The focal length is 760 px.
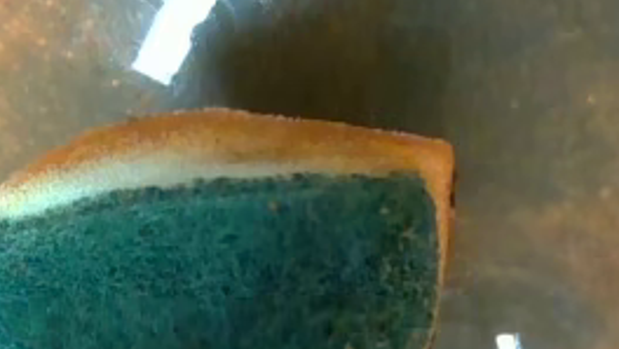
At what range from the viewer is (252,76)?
154 millimetres

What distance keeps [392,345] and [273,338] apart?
0.039 feet

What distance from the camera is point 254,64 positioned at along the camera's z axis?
6.04 inches

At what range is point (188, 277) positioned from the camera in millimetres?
70

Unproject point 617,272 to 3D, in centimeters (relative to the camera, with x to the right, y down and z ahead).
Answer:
(6.5, 2.1, 16.6)

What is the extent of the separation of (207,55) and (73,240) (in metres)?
0.087

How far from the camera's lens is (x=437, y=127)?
157 millimetres

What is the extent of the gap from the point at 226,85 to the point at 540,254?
7.5 cm

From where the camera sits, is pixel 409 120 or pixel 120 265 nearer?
pixel 120 265

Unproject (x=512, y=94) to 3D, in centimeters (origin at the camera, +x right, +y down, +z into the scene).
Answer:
(3.9, -1.5, 15.5)

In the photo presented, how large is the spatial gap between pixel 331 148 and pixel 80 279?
0.092 ft

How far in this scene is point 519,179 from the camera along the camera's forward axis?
0.525 ft

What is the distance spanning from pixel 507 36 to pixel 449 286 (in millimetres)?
54

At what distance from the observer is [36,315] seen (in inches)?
2.86

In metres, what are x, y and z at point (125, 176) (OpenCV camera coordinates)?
(-0.018, 0.000, 0.074)

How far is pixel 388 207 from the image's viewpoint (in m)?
0.071

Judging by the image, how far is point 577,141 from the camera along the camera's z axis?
0.157 metres

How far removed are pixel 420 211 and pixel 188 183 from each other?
22 mm

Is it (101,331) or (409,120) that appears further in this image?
(409,120)

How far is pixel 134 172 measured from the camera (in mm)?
74

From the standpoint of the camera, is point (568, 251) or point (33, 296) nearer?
point (33, 296)
